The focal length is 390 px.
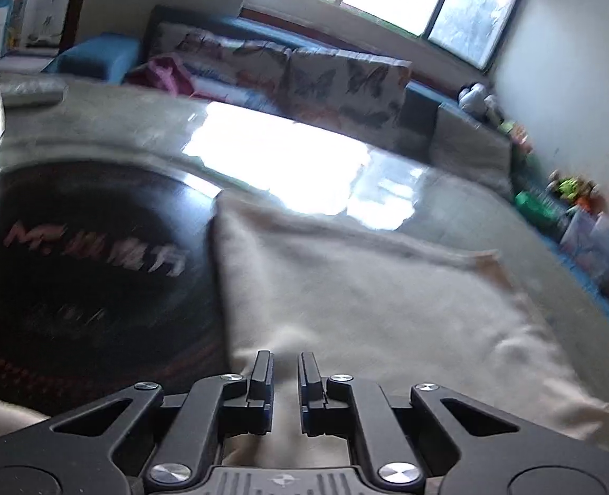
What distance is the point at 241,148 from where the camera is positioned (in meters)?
0.389

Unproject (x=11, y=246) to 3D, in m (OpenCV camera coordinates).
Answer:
(-0.164, -0.003, 0.176)

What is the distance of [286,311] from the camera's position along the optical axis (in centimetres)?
21.5

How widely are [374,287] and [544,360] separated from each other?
16.6 cm

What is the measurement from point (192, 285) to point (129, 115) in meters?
0.255

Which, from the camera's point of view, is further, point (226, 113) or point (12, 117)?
point (226, 113)

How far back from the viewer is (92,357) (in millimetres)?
149

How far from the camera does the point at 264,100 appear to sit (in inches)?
61.96

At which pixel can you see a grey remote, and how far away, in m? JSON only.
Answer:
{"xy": [30, 92], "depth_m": 0.314}

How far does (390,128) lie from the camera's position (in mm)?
1854

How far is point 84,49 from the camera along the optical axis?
997 mm

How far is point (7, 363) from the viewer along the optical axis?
0.125 meters

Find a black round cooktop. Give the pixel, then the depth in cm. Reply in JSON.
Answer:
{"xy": [62, 274], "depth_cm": 17.8}

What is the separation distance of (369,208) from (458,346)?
0.572ft

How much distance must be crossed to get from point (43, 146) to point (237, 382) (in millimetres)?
287

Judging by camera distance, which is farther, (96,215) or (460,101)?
(460,101)

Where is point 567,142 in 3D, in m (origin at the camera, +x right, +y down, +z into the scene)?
(1.680, -0.690, 2.033)

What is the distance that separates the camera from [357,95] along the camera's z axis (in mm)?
1738

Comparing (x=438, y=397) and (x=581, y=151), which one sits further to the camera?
(x=581, y=151)
